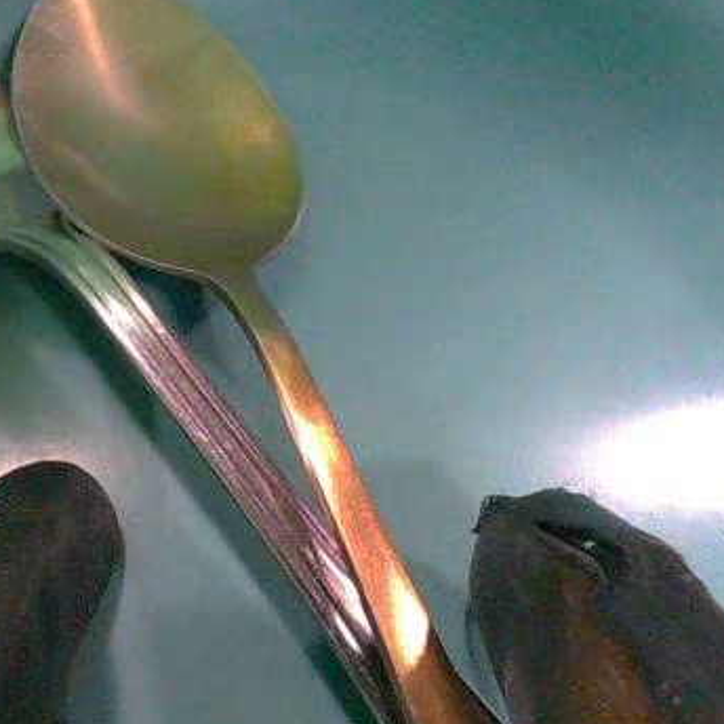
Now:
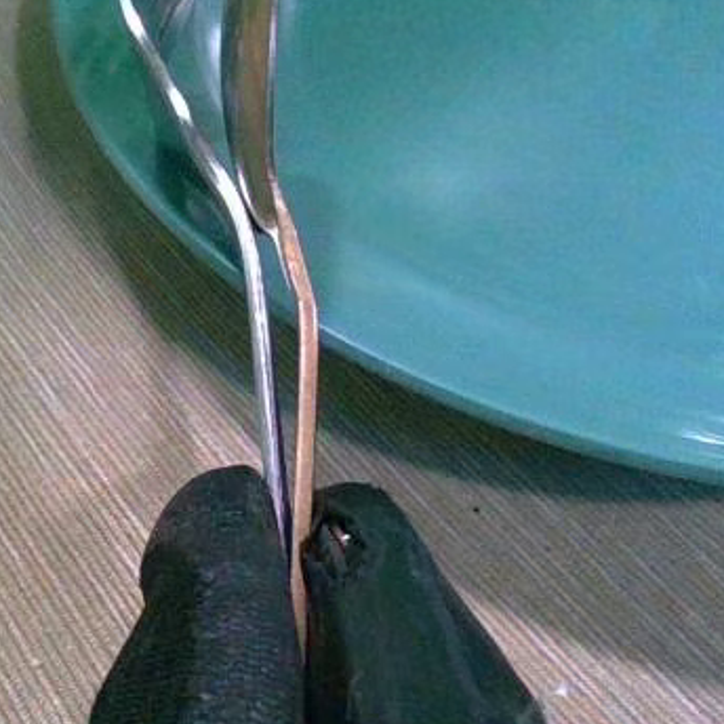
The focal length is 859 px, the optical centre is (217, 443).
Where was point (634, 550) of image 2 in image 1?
out of view
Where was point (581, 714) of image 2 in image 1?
out of view
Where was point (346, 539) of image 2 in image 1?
on the gripper
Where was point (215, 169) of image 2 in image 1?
moved
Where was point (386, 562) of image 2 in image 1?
on the gripper
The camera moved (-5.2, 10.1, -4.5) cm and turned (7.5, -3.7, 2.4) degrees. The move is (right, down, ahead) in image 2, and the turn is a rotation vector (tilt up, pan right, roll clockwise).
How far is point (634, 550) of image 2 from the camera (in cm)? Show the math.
In image 1: out of view, so can't triangulate
Estimated depth ≈ 12.2 cm
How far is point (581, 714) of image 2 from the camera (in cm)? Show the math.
In image 1: out of view, so can't triangulate
Estimated depth ≈ 11.2 cm
